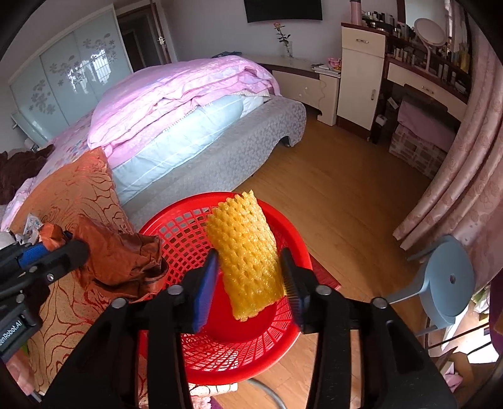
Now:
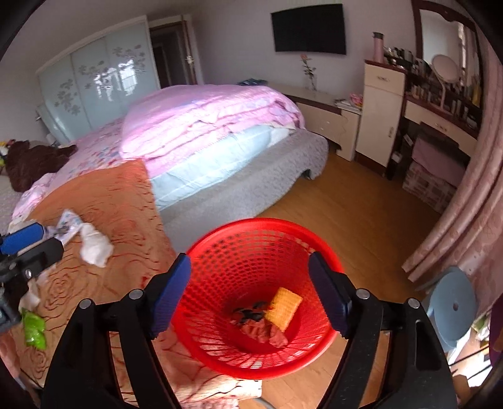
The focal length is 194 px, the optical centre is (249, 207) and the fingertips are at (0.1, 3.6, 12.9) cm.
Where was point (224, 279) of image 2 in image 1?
[193, 261]
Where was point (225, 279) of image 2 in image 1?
[195, 261]
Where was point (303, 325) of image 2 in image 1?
[280, 306]
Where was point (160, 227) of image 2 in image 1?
[118, 215]
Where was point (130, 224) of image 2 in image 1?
[80, 218]
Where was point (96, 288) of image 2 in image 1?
[53, 289]
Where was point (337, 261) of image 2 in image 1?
[304, 249]
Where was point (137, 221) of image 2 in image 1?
[89, 212]
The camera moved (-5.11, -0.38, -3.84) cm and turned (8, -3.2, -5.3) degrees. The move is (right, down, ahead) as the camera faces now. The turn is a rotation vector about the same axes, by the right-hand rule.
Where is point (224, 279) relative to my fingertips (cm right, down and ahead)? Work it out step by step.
In image 1: (193, 261)
Lens distortion: too large to triangulate
Estimated depth ~ 31.0 cm
Right of the camera ~ -4.3 cm
Down from the camera ~ 12.3 cm
From the fingertips = (right, down, depth) - fingertips = (-4.3, 12.3, 31.0) - (0.1, 3.6, 12.9) = (-4.4, 8.7, 18.1) cm
Would the fingertips close on that exact spot? no
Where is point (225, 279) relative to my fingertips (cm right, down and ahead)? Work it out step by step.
In image 1: (195, 261)
Lens distortion: too large to triangulate
Estimated depth ~ 31.1 cm
Right of the camera ~ -4.1 cm
Down from the camera ~ 12.3 cm
From the fingertips = (right, down, depth) - fingertips = (-4.1, 12.3, 31.1) - (0.1, 3.6, 12.9) = (-4.2, 8.7, 18.2) cm
Would the fingertips close on that exact spot? no
